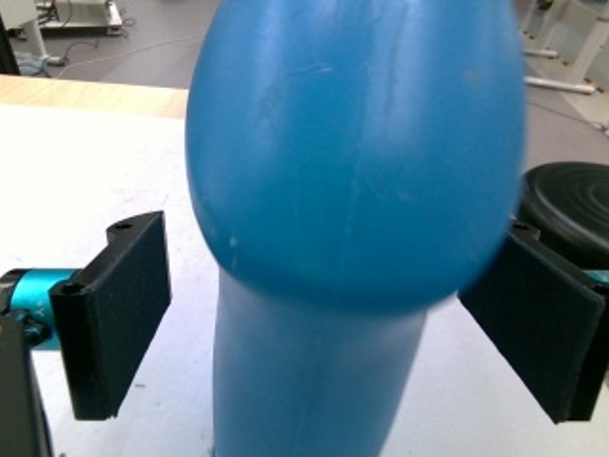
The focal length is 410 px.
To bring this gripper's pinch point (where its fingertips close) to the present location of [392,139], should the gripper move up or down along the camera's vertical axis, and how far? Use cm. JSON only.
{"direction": "up", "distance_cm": 1.7}

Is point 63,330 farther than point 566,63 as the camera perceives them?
No

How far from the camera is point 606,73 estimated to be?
2805 millimetres

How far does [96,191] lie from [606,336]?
297mm

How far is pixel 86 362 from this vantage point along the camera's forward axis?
6.7 cm

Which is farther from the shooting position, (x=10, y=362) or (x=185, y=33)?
(x=185, y=33)

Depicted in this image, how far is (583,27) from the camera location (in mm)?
2748

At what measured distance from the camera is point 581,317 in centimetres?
7.2

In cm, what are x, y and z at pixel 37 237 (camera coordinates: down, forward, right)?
(0.5, 24.4, -16.6)

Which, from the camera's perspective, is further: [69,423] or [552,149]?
[552,149]

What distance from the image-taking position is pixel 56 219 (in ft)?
0.846

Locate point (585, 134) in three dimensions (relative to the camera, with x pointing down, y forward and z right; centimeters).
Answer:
(-49.5, 224.3, 146.8)

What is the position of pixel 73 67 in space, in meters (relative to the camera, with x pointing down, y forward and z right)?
(-0.853, 2.089, -1.224)

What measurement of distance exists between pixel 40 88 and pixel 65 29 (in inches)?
101.11

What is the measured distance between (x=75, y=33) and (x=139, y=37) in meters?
0.406

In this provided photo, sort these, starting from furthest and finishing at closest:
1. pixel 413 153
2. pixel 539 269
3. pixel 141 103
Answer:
pixel 141 103 → pixel 539 269 → pixel 413 153

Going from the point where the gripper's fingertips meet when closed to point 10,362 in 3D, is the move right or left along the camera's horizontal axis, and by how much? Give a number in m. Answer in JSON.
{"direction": "left", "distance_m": 0.043}

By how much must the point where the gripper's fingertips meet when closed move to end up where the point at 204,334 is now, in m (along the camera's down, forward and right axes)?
(0.047, 0.092, -0.054)

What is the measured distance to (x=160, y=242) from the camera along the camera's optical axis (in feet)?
0.315

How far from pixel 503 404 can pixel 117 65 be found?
2455 millimetres

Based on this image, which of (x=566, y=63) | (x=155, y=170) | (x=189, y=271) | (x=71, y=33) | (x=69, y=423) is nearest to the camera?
(x=69, y=423)

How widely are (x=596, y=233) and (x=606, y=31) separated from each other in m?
2.732

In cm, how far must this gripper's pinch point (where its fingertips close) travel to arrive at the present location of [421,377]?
12.1

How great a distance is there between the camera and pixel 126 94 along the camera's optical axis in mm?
450

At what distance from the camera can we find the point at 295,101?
5.1 cm

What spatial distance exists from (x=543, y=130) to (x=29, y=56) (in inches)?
107.27

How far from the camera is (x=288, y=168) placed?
52mm
